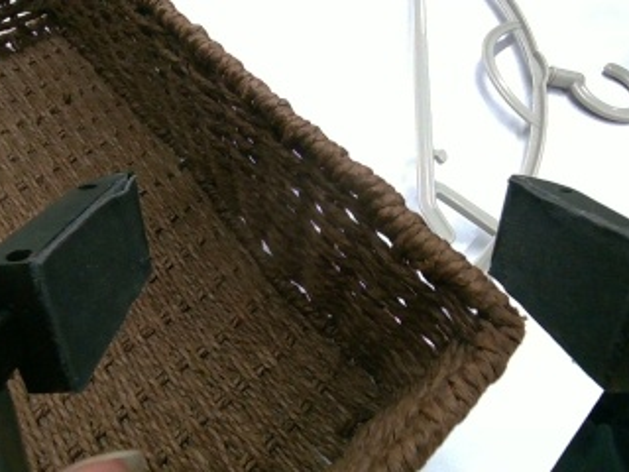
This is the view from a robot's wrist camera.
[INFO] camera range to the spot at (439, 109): 317 millimeters.
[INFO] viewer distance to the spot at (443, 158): 263 millimeters.
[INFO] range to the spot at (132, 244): 91 millimeters.
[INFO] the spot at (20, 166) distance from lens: 258 millimeters.
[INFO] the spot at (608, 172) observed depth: 301 millimeters.
